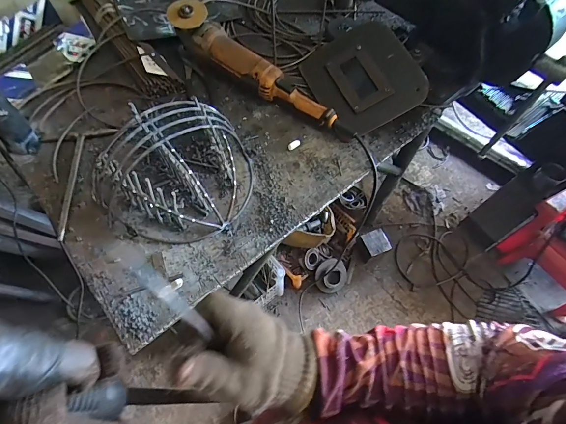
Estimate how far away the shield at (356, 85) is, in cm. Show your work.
Endpoints: (317, 101), (403, 45)
Actual size: about 19.8 cm
Size in the image = sqrt((403 - 317)^2 + (101 - 45)^2) = 103 px
Focal length: about 330 px
Distance from the camera = focal length * actual size / size in the image = 330 * 19.8 / 103 = 63.4 cm
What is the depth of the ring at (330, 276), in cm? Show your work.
Endpoints: (330, 258), (330, 293)
Actual size: about 14.4 cm
Size in the image = 293 - 258 = 35 px
Distance from the camera = focal length * actual size / size in the image = 330 * 14.4 / 35 = 135.8 cm
